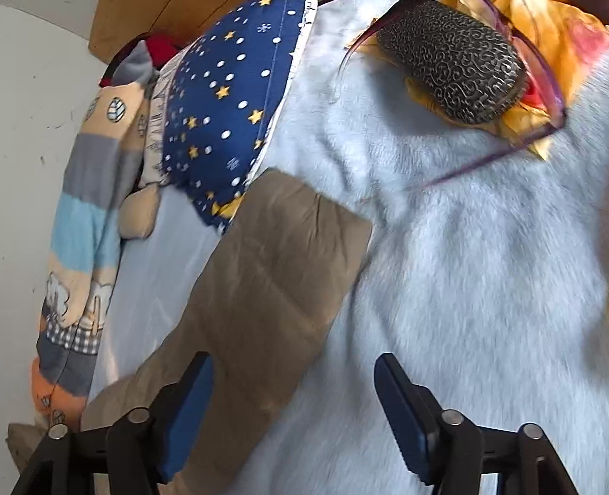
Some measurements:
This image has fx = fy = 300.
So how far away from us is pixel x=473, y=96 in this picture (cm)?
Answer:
11.9 cm
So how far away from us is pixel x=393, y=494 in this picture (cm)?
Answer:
10.0 cm
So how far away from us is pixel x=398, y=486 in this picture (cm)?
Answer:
10.1 cm
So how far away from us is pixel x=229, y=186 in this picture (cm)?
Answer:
29.3 cm
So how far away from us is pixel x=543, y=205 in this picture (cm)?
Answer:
10.5 cm
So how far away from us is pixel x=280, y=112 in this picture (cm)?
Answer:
27.6 cm
